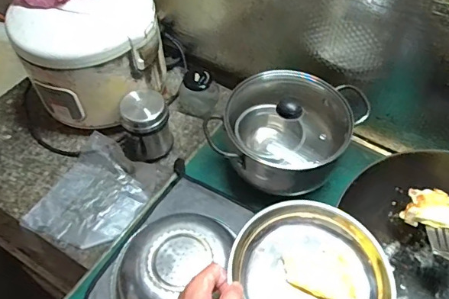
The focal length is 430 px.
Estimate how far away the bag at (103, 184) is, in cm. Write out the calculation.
Edges: (119, 145), (43, 236)
True size ≈ 21.7 cm
Size in the image = √((119 - 43)² + (236 - 145)²) = 119 px
Depth = focal length × true size / size in the image = 430 × 21.7 / 119 = 78.4 cm
